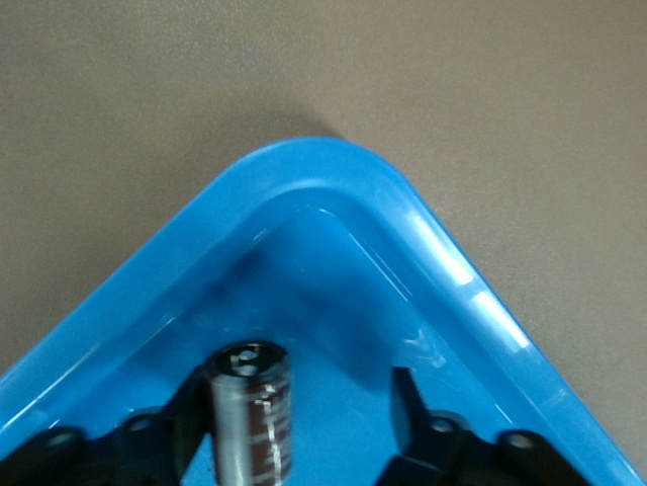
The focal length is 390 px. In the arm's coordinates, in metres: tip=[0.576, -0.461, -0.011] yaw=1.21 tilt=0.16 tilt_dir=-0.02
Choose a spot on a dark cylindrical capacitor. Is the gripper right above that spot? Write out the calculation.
Dark cylindrical capacitor: pixel (251, 421)
Going straight down, the gripper lands at: (302, 395)
Gap right in the image ~ -0.016 m
Gap up in the image ~ 0.016 m, ignoring height (the point only appears below the landing spot because of the viewpoint)
Image right, in the arm's axes = (cos(yaw), sin(yaw)) = (cos(1.21), sin(1.21)) = (0.353, 0.936)
Image up, in the arm's axes = (-sin(yaw), cos(yaw)) = (-0.936, 0.353)
Move = gap right * image right + gap up * image up = -0.016 * (0.353, 0.936) + 0.016 * (-0.936, 0.353) = (-0.021, -0.009) m
New position = tip + move = (0.576, -0.461) + (-0.021, -0.009) = (0.555, -0.470) m
Length of the move = sqrt((-0.021)**2 + (-0.009)**2) = 0.023 m
Lined up (within 0.02 m)? 0.023 >= 0.02, so no
